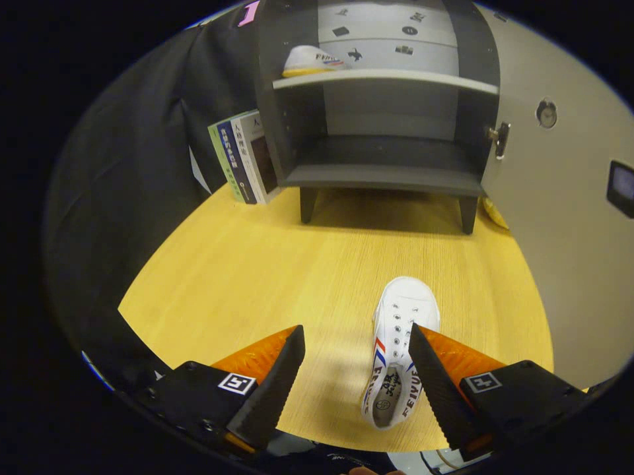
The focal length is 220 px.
Between the dark shoe cabinet at <382, 125> and the spot at pixel <305, 137>, the distance is 0.237 m.
Of the wooden tabletop at <236, 277> and the dark shoe cabinet at <382, 125>, nearest the camera position is the wooden tabletop.
When the spot at pixel <270, 386> and the spot at pixel <305, 137> are compared by camera distance, the farther is the spot at pixel <305, 137>.
Straight-line distance, the spot at pixel <381, 179> to the wooden tabletop at <236, 277>: 0.293 m.
The distance from the camera to the spot at pixel <242, 188> is 0.496 m.
Relative to the camera, the spot at pixel <352, 299> sits at a depth of 0.276 m.
The spot at pixel <366, 213> lies at roughly 0.414 m from the camera.
